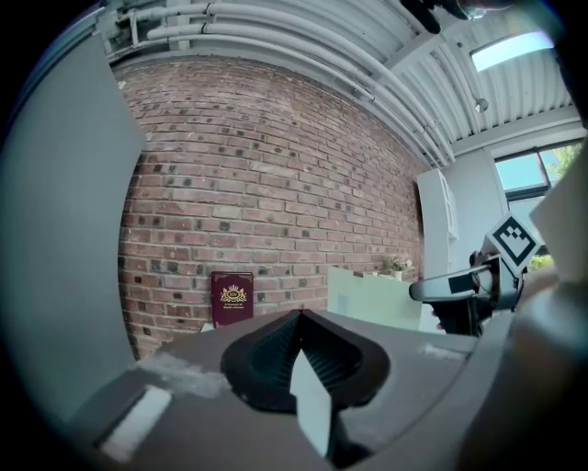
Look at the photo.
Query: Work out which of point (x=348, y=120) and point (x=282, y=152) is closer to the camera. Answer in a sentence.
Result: Of point (x=348, y=120) and point (x=282, y=152), the camera is closer to point (x=282, y=152).
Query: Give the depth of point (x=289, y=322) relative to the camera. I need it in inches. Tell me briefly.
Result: The camera is separated from point (x=289, y=322) by 3.6 inches.
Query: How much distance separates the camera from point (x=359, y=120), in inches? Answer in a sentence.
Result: The distance between the camera and point (x=359, y=120) comes out to 36.9 inches.
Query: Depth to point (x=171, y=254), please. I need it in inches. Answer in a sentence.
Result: The distance between the camera and point (x=171, y=254) comes out to 16.7 inches.
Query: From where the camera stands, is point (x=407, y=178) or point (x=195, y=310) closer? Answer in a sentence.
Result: Looking at point (x=407, y=178) and point (x=195, y=310), the camera sits closer to point (x=195, y=310).
